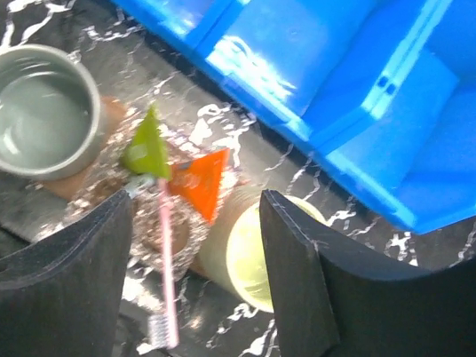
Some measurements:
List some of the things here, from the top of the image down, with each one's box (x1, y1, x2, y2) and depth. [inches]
green plastic cone: [122, 104, 171, 179], 9.8 in
orange plastic cone: [169, 148, 230, 224], 9.9 in
pink toothbrush: [148, 178, 179, 349], 9.9 in
pale yellow cup: [199, 186, 326, 313], 11.8 in

